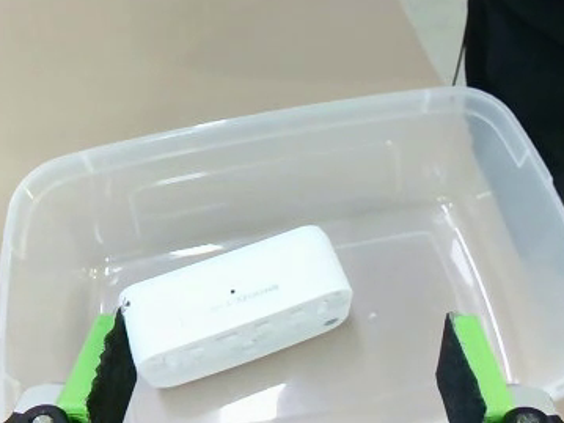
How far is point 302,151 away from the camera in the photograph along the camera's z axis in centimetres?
37.7

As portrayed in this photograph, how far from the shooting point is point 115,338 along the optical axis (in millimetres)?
132

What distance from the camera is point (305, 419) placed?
35.1 centimetres

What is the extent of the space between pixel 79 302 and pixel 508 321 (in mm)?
308

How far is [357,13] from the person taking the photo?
1.862 feet

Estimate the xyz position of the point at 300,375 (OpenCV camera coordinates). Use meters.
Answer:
(0.013, 0.109, 0.367)

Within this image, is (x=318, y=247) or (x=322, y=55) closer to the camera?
(x=318, y=247)

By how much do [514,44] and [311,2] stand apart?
0.874 ft

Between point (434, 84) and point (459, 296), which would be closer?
point (459, 296)

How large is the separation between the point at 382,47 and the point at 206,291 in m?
0.328

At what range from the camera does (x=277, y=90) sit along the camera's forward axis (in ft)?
1.675

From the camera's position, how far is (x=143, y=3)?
0.604m

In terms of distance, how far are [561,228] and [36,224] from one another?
32.0cm

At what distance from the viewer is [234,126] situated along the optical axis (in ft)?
1.171

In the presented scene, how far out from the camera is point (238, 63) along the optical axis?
1.757 ft

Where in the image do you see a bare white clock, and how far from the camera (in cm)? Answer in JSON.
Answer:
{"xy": [236, 304], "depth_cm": 31.9}

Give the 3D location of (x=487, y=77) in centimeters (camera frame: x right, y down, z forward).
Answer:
(28.2, -17.7, 72.4)

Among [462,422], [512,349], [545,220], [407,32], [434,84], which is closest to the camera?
[462,422]

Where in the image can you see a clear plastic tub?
(538, 247)
